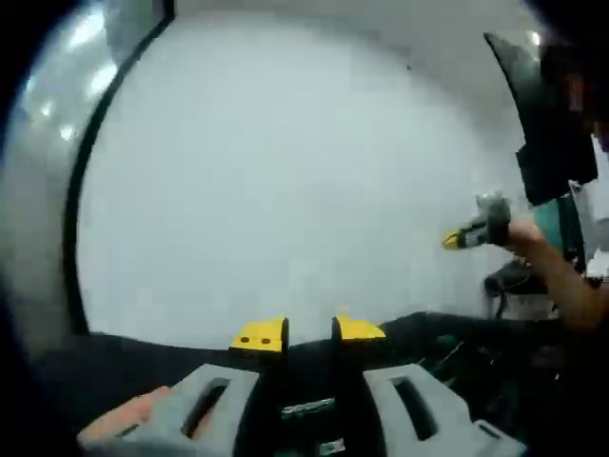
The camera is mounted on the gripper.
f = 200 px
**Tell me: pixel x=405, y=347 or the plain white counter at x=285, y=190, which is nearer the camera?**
pixel x=405, y=347

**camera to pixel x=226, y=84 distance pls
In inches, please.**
approx. 22 inches

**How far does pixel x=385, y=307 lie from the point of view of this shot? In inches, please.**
approx. 24 inches

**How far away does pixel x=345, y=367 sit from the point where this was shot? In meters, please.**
approx. 0.06 meters

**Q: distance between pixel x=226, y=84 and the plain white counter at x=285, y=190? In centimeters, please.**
approx. 48 centimeters

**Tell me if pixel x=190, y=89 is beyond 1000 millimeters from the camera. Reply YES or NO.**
NO

